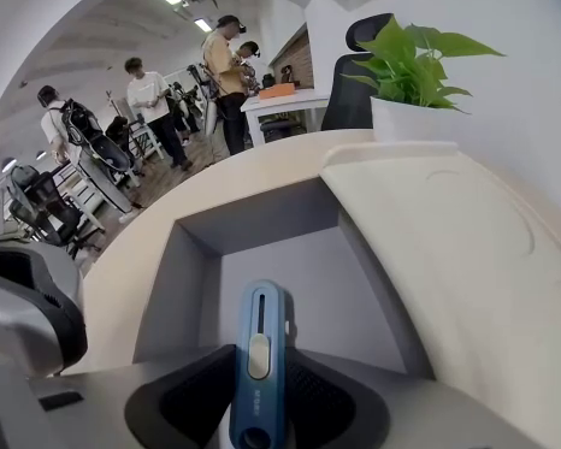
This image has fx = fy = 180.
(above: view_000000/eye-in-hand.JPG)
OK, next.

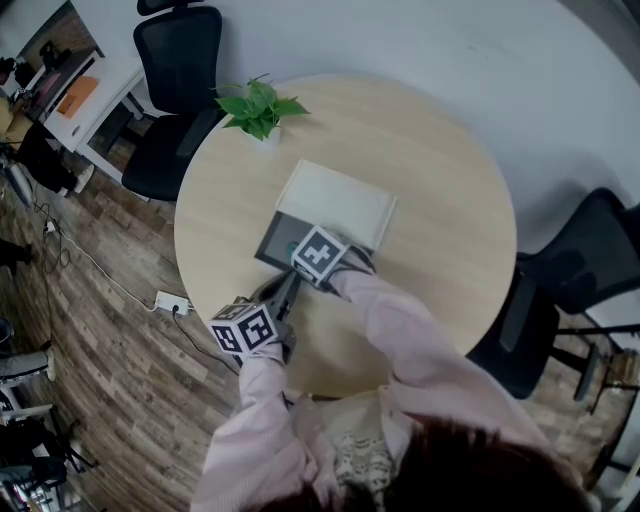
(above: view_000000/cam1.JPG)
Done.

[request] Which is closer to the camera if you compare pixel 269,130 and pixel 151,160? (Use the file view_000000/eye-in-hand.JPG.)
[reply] Pixel 269,130.
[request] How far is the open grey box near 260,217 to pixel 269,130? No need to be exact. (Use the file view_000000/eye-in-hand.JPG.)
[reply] 126 centimeters.
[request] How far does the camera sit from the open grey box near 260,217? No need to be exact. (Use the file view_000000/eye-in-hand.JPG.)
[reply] 15 centimeters.
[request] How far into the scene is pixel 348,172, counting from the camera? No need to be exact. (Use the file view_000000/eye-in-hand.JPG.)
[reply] 12 centimeters.
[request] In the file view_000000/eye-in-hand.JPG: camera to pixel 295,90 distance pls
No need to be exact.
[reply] 149 centimeters.
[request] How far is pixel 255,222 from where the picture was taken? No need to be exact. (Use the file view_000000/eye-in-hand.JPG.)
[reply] 15 centimeters.
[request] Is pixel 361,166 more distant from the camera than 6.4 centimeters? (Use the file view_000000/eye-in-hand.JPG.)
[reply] Yes.
